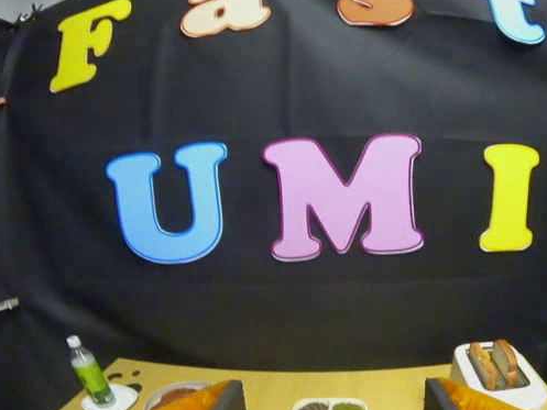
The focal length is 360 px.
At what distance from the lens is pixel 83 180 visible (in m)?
0.917

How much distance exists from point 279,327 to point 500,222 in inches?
25.33

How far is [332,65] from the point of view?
810 millimetres

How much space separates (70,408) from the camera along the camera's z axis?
2.172 ft

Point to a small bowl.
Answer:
(176, 396)

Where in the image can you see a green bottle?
(90, 372)

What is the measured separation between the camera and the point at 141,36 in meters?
0.866

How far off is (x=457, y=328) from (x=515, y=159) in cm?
53.2

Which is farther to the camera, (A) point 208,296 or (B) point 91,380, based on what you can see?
(A) point 208,296

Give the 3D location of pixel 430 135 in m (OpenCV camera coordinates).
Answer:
(0.363, -0.198, 0.785)

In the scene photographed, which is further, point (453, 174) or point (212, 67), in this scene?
point (212, 67)

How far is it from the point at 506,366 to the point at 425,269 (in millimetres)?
404

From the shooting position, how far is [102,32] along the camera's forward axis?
0.877 meters

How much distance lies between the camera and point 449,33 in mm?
757

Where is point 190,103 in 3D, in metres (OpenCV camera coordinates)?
(-0.213, -0.291, 0.861)

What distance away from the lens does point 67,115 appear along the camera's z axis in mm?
913

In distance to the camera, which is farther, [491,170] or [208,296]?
[208,296]

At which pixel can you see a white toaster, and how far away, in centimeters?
(500, 376), 42.0 centimeters

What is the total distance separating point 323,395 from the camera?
27.28 inches

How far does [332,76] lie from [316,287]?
589 millimetres
